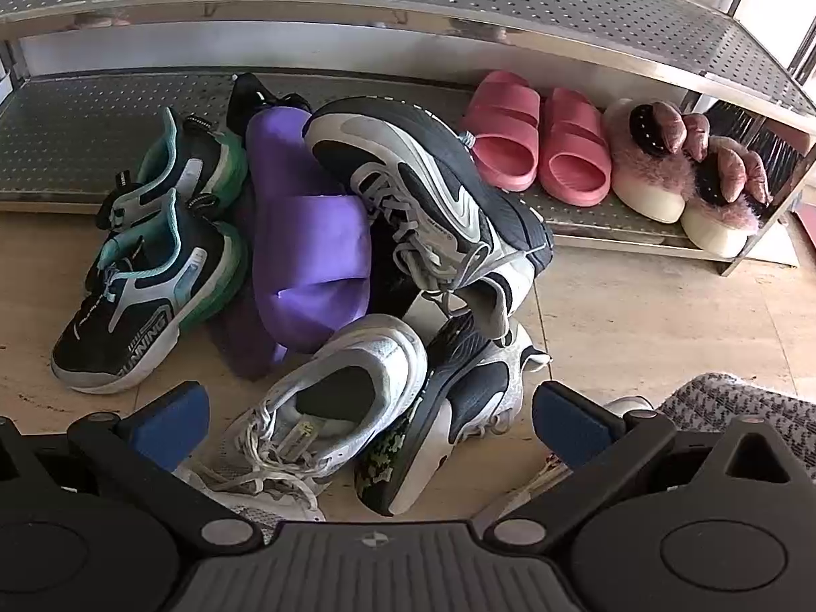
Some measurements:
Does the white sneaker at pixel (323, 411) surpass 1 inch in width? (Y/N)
Y.
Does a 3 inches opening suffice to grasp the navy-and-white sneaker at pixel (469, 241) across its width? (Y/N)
N.
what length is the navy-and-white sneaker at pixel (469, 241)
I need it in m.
Approximately 0.238 meters.
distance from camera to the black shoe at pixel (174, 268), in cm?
Approximately 40.8 centimeters.
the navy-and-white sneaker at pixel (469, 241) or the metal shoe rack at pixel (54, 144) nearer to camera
The navy-and-white sneaker.
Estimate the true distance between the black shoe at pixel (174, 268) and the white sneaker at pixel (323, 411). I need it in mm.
Approximately 177 millimeters.
